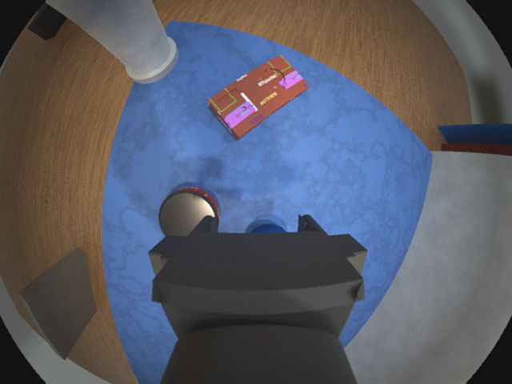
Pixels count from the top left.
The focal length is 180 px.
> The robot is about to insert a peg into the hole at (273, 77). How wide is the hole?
1.3 inches
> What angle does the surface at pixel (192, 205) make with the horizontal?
0 deg
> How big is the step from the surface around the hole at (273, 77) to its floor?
0.2 inches
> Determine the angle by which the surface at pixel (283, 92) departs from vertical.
89 deg
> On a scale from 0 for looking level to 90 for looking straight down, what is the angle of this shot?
77 deg
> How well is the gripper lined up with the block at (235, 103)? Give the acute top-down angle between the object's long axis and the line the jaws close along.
39 deg
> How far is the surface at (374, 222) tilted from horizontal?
0 deg
